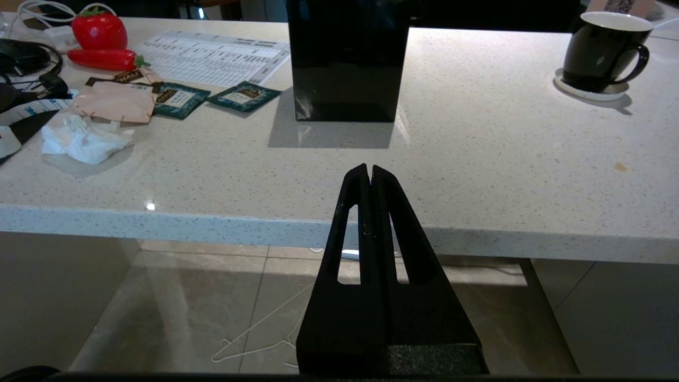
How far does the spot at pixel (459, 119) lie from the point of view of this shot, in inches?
19
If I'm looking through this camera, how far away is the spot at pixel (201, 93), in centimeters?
51
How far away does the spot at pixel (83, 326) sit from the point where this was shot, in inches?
43
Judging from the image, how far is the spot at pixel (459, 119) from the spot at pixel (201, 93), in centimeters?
37
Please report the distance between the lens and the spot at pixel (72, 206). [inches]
14
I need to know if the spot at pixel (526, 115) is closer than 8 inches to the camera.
No
